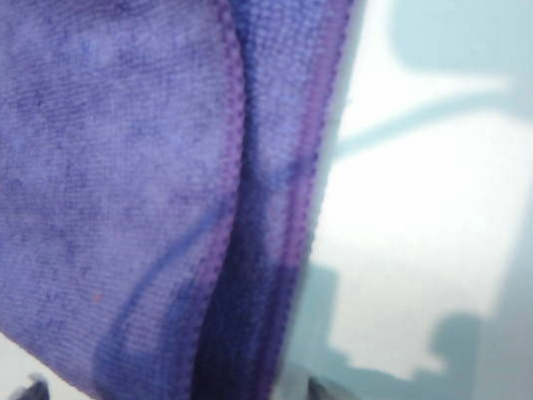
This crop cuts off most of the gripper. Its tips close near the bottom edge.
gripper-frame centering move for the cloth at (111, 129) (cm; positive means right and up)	(-2.1, 3.7)
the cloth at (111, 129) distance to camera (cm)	11.8
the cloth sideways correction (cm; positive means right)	-2.1
